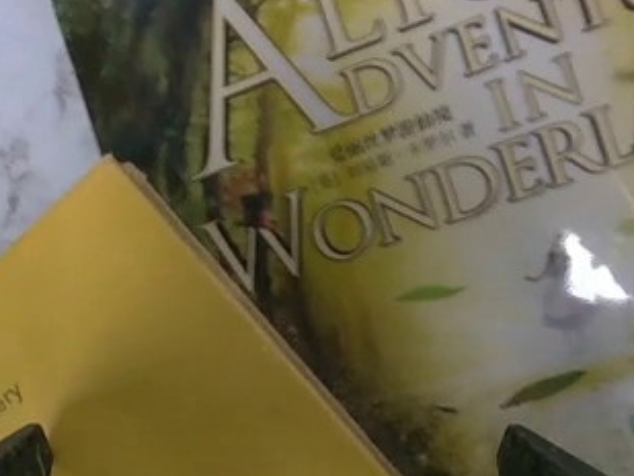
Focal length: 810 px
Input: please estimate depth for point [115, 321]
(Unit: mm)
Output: Around 145 millimetres
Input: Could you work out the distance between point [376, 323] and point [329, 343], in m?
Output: Around 0.010 metres
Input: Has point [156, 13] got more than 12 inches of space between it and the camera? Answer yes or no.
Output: No
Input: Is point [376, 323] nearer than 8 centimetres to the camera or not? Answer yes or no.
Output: No
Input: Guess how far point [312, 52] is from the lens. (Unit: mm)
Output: Around 160 millimetres
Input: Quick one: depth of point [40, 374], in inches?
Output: Around 5.8 inches
